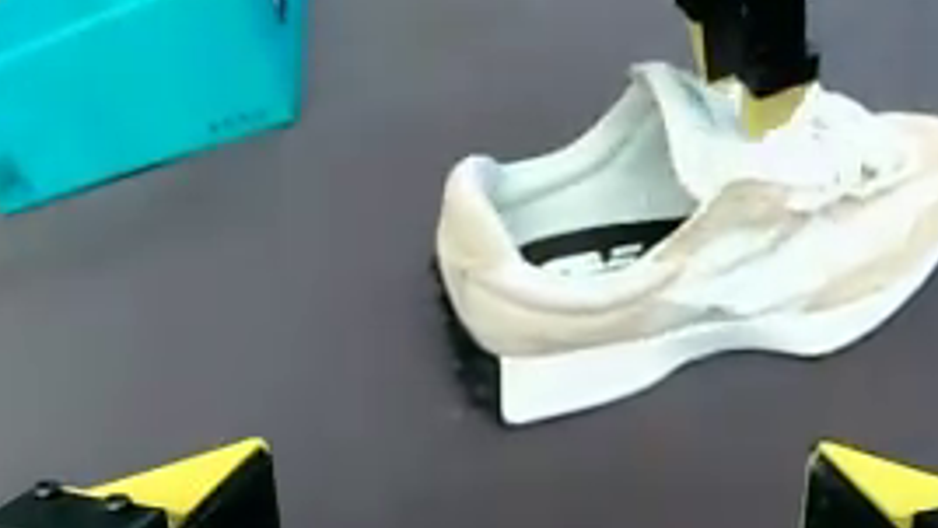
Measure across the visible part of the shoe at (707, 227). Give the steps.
Real size: about 13.7 cm
Endpoints: (670, 64), (736, 350)
Size in the image = sqrt((736 - 670)^2 + (350 - 64)^2) = 294 px
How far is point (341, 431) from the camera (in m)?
0.35
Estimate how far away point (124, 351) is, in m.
0.41
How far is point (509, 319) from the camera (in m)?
0.30
